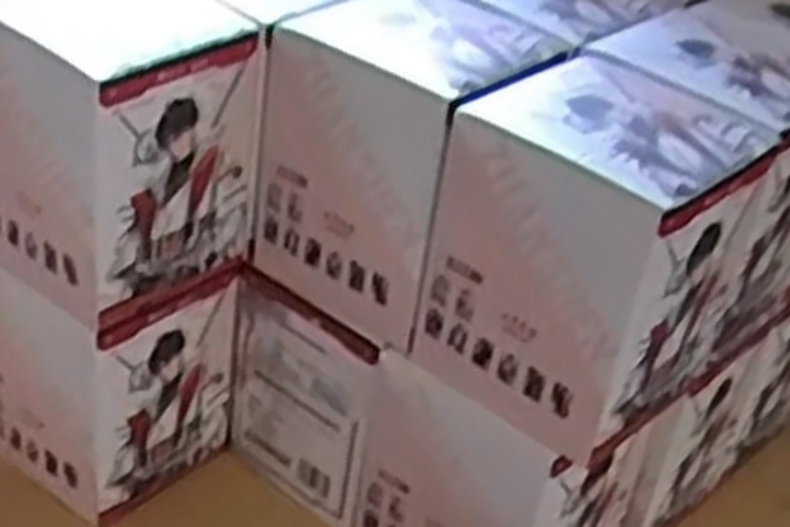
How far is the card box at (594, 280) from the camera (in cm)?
46.6
